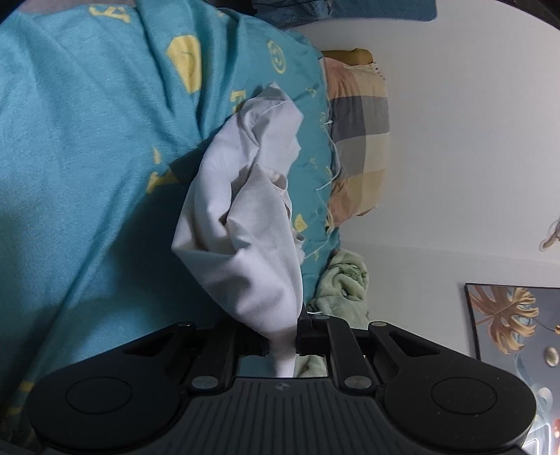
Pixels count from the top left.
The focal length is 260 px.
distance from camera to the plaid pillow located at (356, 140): 96 centimeters
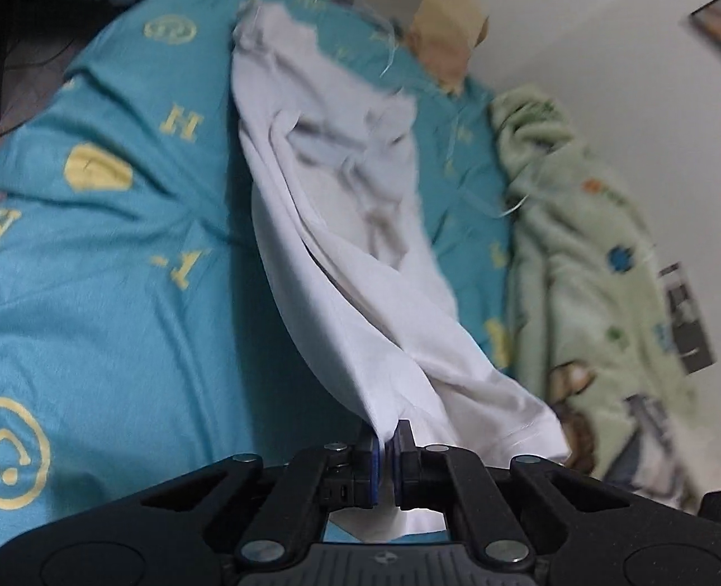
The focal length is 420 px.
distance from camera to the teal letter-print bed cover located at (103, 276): 26 centimeters
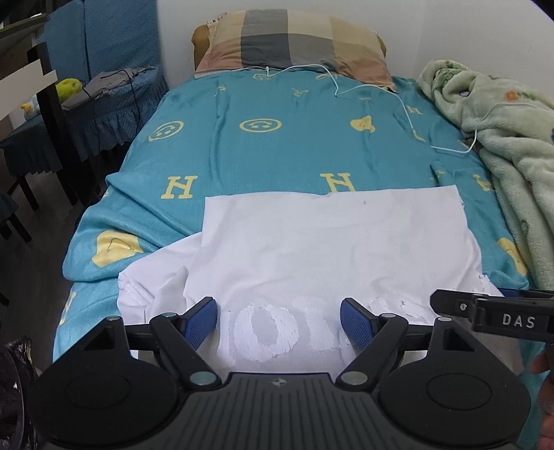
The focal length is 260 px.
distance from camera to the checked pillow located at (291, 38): 72 centimeters
